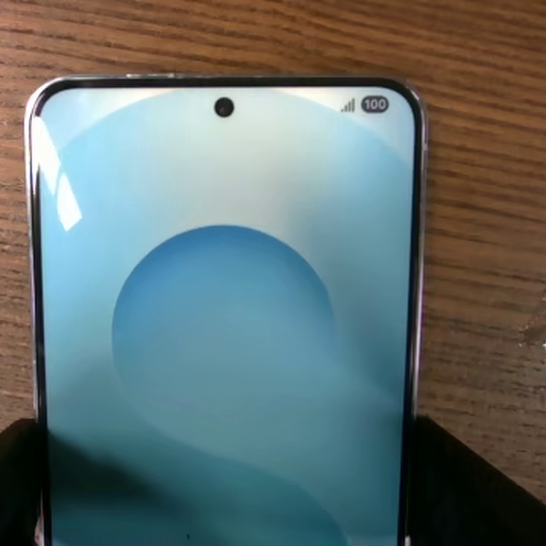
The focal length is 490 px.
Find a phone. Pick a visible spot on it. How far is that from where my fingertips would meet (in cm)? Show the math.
Where the fingertips would meet: pixel (220, 448), depth ~ 9.5 cm
Phone: pixel (226, 187), depth ~ 8.7 cm
Forward = object depth - fingertip depth = 8.7 - 9.5 = -0.8 cm
Right of the fingertips ~ 0.1 cm
Down from the fingertips ~ -4.9 cm
Distance = sqrt(forward**2 + right**2 + down**2) = sqrt((-0.8)**2 + 0.1**2 + (-4.9)**2) = 5.0 cm
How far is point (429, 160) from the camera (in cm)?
9.6
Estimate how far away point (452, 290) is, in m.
0.098
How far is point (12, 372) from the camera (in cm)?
10.0
